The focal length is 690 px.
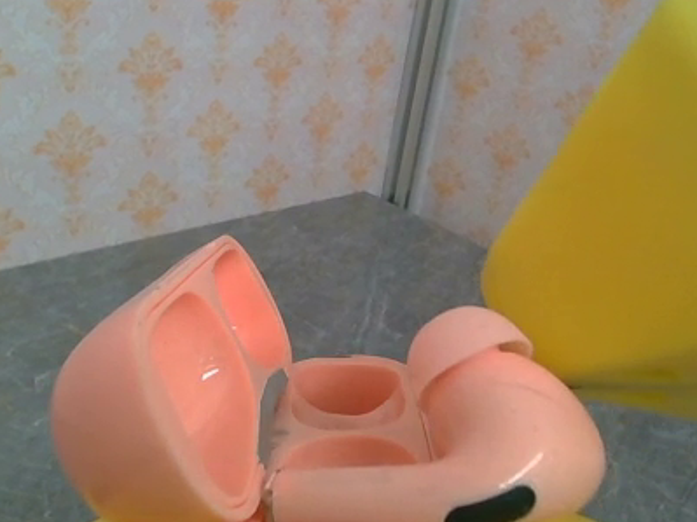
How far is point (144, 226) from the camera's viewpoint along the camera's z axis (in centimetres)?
63.8

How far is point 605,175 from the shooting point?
0.067m

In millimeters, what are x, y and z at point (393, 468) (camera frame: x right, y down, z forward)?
(4, 19, 62)

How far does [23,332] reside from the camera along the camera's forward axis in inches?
18.88

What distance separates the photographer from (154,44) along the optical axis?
0.572 meters

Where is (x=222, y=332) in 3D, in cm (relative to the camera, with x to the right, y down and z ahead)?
(-1.5, 0.8, 8.0)

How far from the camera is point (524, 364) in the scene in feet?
0.223

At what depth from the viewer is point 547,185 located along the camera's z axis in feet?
0.238

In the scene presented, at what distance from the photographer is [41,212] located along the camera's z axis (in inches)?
22.01

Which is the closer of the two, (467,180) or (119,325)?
(119,325)

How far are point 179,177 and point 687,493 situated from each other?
48.5 cm

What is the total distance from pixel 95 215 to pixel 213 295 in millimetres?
557

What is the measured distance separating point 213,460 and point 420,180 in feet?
2.662

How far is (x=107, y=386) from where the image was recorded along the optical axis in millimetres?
53

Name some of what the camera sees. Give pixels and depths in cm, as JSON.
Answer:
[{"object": "earbud", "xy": [462, 446], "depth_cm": 6.2}, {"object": "open case", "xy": [158, 411], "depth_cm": 5.1}]

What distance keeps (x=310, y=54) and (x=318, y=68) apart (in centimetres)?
2.1

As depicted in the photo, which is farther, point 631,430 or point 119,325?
point 631,430

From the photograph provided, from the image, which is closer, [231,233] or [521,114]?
[231,233]
